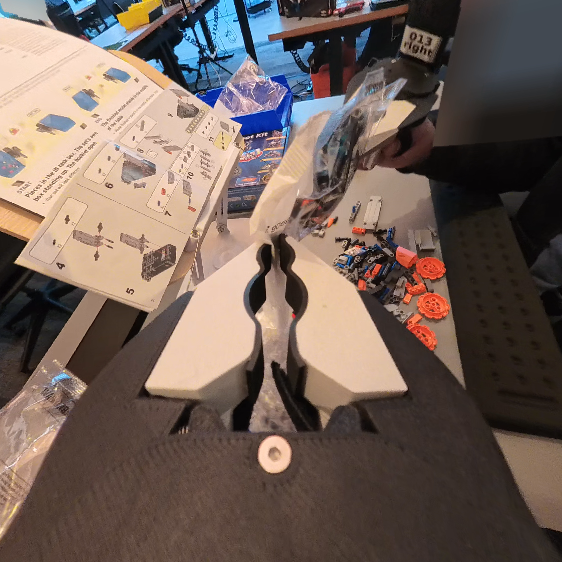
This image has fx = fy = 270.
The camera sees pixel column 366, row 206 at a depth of 526 millimeters.
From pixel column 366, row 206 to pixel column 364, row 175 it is 98 millimeters.
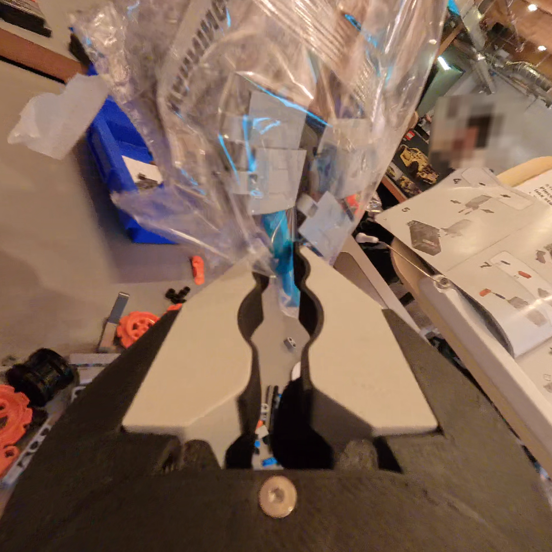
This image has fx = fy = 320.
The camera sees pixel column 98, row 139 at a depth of 336 millimeters.
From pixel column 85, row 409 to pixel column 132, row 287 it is 252 millimeters.
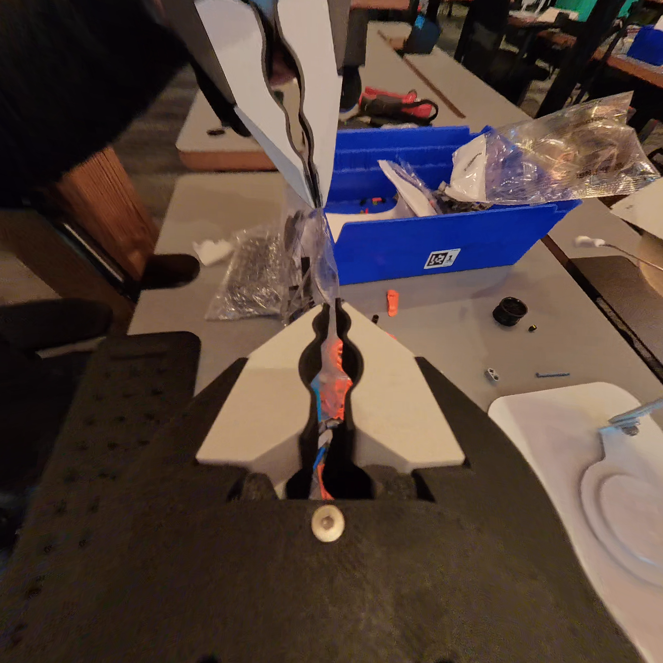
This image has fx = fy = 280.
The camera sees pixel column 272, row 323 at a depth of 328 millimeters.
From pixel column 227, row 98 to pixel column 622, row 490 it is 401 millimeters.
